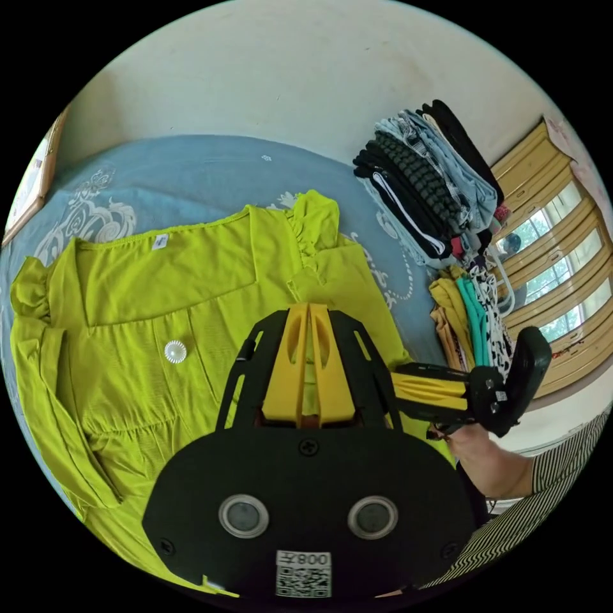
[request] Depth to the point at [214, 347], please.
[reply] Approx. 176 mm.
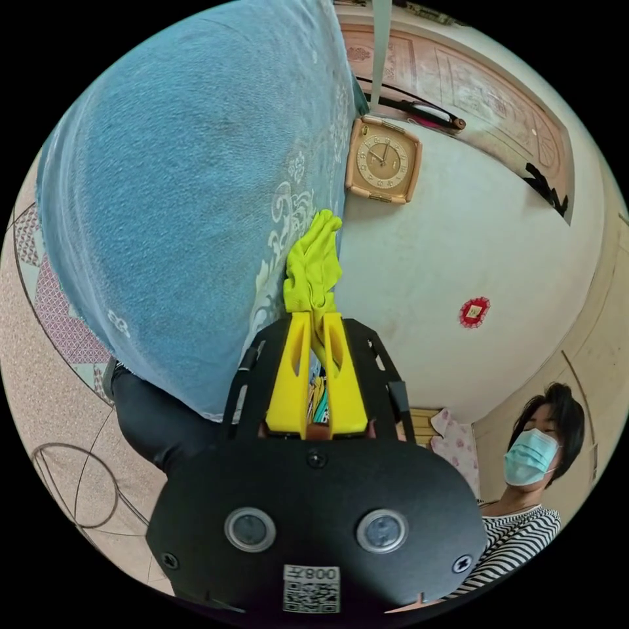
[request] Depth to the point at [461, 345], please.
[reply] Approx. 1482 mm.
